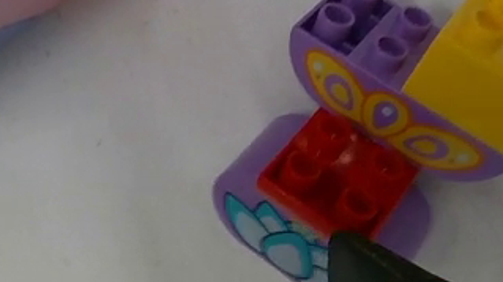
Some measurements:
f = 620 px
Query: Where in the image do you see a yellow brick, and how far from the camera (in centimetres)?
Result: [502, 60], 13.5 cm
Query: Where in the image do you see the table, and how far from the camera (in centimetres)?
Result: [131, 76], 24.3 cm
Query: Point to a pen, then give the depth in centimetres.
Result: no pen in this image
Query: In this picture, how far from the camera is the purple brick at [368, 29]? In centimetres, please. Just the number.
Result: 16.7
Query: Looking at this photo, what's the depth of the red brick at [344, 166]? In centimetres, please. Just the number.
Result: 16.0
